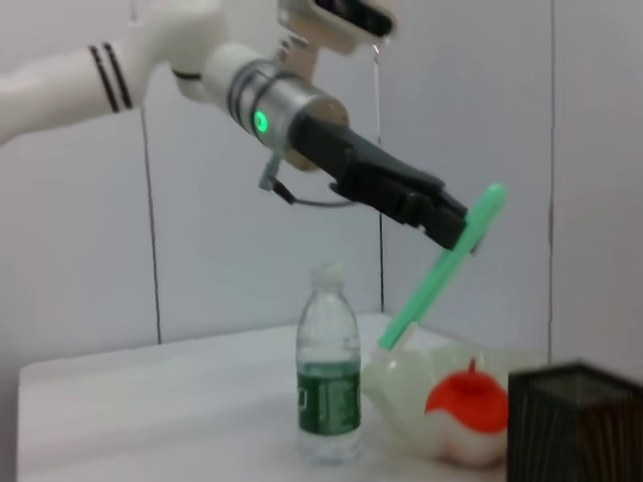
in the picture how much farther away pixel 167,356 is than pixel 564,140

Approx. 17.7 centimeters.

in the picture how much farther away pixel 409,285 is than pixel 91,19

Approx. 16.6 centimeters.

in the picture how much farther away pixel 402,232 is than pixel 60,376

Approx. 23.1 centimeters.

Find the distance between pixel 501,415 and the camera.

Approx. 54.2 centimeters.

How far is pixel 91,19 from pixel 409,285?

Approx. 63.7 centimeters.

